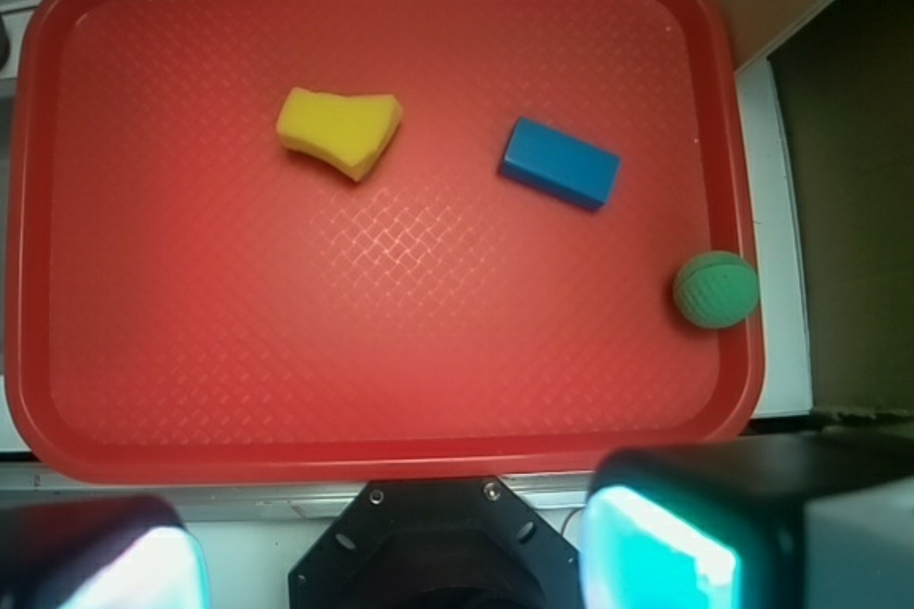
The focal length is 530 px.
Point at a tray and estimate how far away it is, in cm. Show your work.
Pixel: (395, 447)
Edge pixels: (8, 218), (752, 218)
Size in pixels = 752 - 8 = 744 px
Actual size ~ 41.4 cm
Distance = focal length * actual size / size in pixels = 530 * 41.4 / 744 = 29.5 cm
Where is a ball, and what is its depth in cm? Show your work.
Pixel: (714, 290)
Edge pixels: (673, 290), (759, 290)
Size in pixels = 759 - 673 = 86 px
Actual size ~ 4.1 cm
Distance = focal length * actual size / size in pixels = 530 * 4.1 / 86 = 25.3 cm
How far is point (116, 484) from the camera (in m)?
0.277
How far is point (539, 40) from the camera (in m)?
0.301
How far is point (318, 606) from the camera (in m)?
0.251
